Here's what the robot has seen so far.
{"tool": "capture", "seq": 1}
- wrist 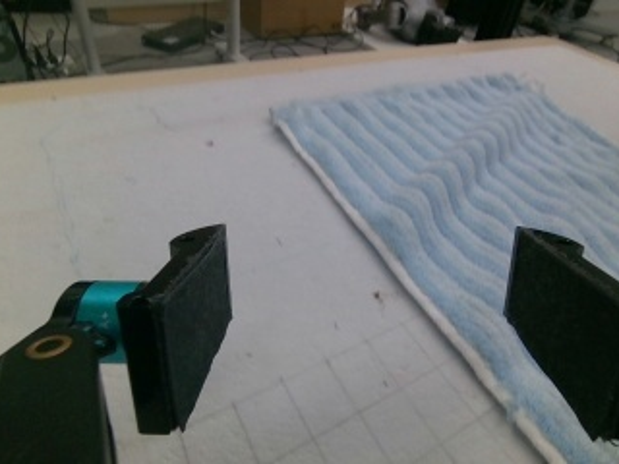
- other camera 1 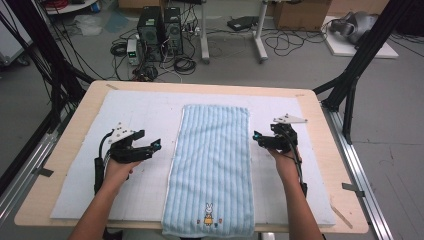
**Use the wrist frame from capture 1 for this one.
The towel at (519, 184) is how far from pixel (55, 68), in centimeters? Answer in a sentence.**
Pixel (55, 68) and the towel at (519, 184) sit about 183.0 centimetres from each other.

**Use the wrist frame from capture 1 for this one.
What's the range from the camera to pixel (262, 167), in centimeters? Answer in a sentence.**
The estimated depth of pixel (262, 167) from the camera is 26.4 centimetres.

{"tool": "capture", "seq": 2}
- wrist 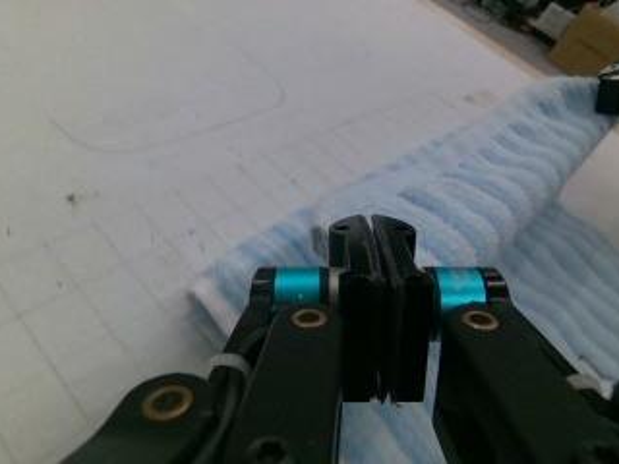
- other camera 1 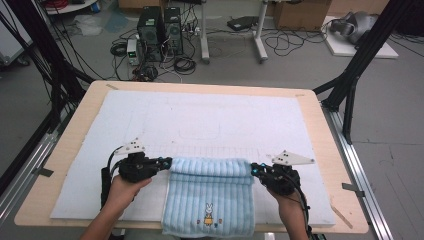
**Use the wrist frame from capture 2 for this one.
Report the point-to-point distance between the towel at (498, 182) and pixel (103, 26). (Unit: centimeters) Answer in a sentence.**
The distance from the towel at (498, 182) to pixel (103, 26) is 26.5 centimetres.

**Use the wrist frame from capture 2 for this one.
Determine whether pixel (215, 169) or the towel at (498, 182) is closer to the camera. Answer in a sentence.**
Pixel (215, 169) and the towel at (498, 182) differ in depth, and the closer of them is the towel at (498, 182).

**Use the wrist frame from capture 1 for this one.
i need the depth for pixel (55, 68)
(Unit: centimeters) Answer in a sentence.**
Seen from the camera, pixel (55, 68) lies at a depth of 161.3 centimetres.

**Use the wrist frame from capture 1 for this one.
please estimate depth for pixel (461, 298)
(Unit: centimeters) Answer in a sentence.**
The depth of pixel (461, 298) is 19.8 centimetres.

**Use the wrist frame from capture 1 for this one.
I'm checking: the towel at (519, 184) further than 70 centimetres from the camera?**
nope

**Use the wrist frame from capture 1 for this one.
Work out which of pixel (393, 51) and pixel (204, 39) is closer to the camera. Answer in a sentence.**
Of the two, pixel (393, 51) and pixel (204, 39), the one nearest the camera is pixel (393, 51).

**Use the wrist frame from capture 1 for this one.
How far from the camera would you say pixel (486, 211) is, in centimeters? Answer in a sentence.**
Pixel (486, 211) sits 25.3 centimetres from the camera.

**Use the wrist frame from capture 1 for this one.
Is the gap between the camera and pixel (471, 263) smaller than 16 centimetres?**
nope

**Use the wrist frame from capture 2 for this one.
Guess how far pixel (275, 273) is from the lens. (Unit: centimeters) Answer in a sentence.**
The distance between the camera and pixel (275, 273) comes out to 8.9 centimetres.

